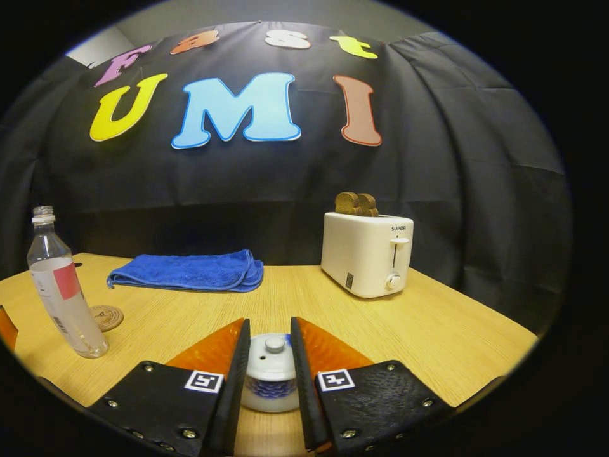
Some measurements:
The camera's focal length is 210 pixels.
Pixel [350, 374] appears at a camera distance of 0.066m.
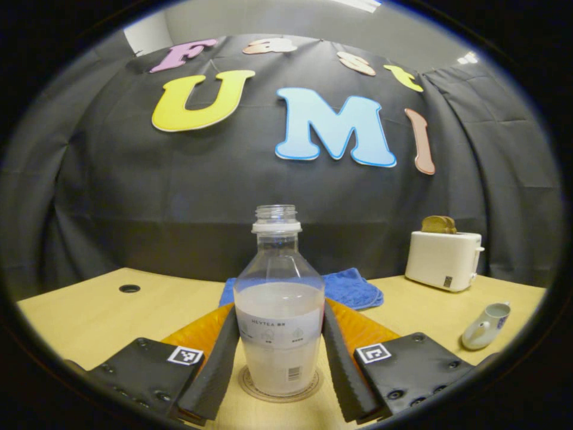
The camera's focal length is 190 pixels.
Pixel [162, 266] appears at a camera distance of 0.458m.
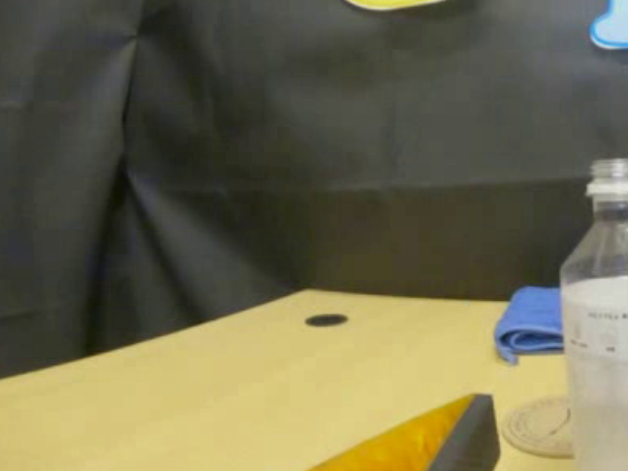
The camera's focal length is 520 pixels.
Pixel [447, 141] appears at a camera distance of 0.677m.
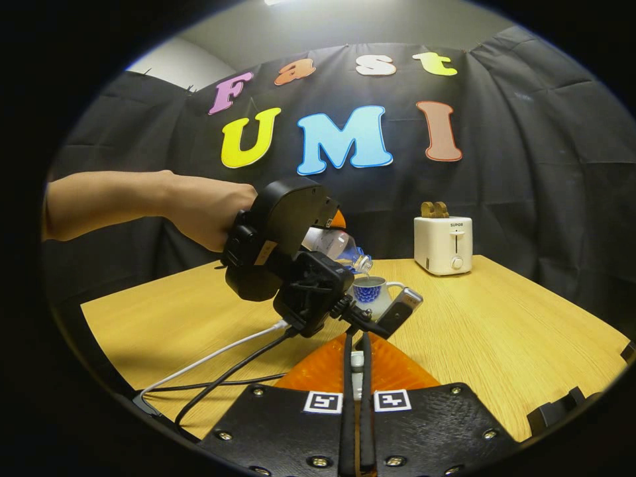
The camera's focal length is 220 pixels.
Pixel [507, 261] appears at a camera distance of 0.580m.
